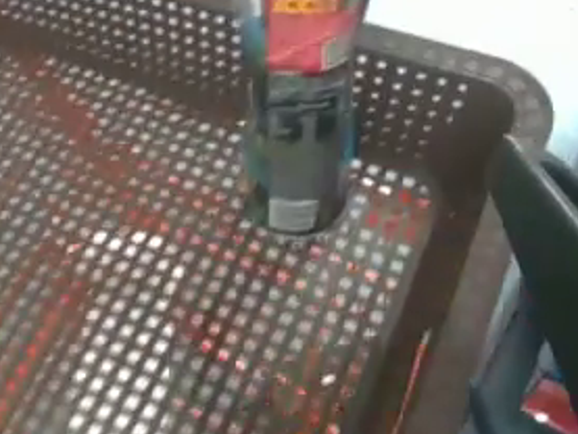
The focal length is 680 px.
distance from camera to the spot at (26, 109)? In centimetres, please. Answer: 43.9
does the spot at (305, 190) sit further than 60 centimetres away from the lens
(Y/N) Answer: N
Tell me the distance from the camera to the spot at (270, 92). In centimetres, please. Answer: 28.0
